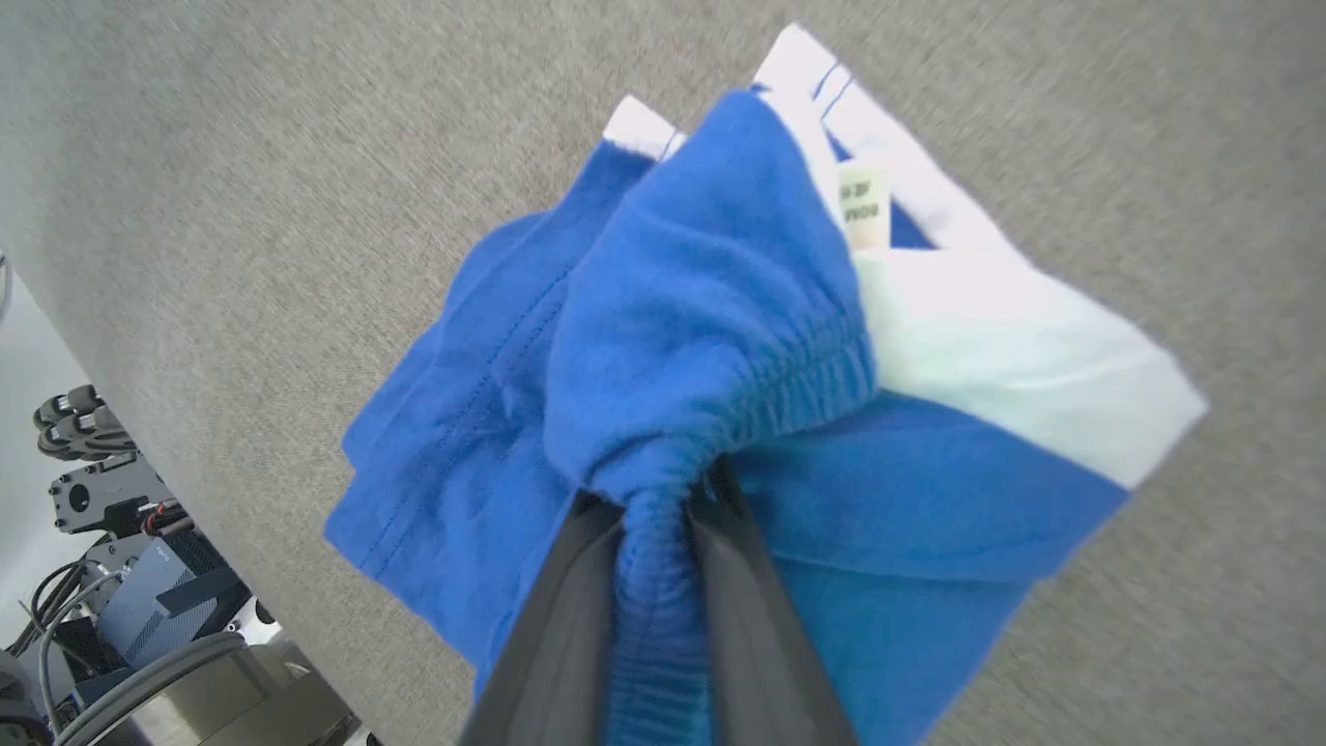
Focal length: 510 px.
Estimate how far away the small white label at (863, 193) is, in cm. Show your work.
Real size ≈ 2.2 cm
Edge pixels: (861, 160), (868, 247)
Apparent size = sqrt((868 - 861)^2 + (247 - 160)^2) = 87 px
Distance = focal length * real size / apparent size = 510 * 2.2 / 87 = 12.9 cm
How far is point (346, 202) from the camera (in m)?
0.155
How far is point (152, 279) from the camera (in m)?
0.175
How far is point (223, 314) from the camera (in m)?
0.169
